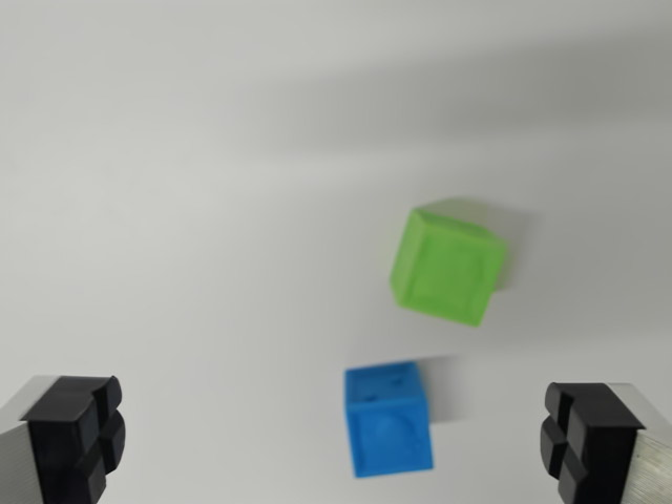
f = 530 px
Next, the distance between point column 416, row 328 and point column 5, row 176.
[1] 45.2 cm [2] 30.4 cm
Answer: [2] 30.4 cm
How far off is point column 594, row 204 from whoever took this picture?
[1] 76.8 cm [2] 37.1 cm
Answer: [2] 37.1 cm
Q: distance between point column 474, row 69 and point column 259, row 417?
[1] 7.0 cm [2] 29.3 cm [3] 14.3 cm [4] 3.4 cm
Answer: [2] 29.3 cm
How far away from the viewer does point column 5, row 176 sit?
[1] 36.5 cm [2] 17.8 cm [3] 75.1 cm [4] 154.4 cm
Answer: [1] 36.5 cm
